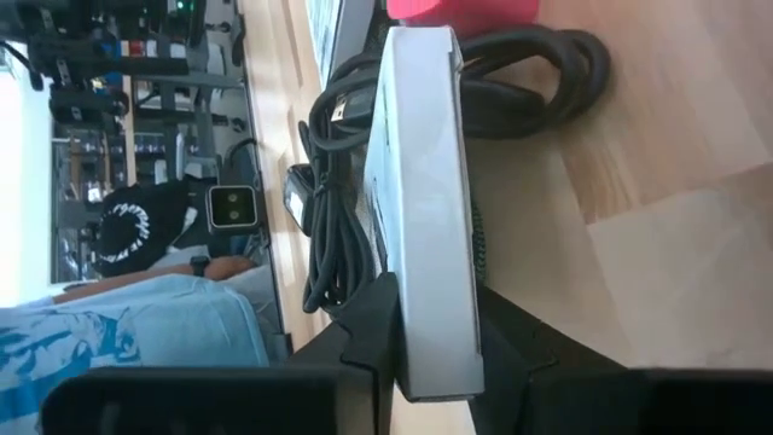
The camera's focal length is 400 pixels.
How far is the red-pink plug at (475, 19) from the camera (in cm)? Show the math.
True size: about 4.4 cm
Edges: (400, 19), (534, 19)
Size in pixels = 534 - 400 = 134 px
Depth = focal length * true size / size in pixels = 400 * 4.4 / 134 = 13.1 cm
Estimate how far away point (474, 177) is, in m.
0.16
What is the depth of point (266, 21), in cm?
37.3
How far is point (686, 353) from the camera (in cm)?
9.8
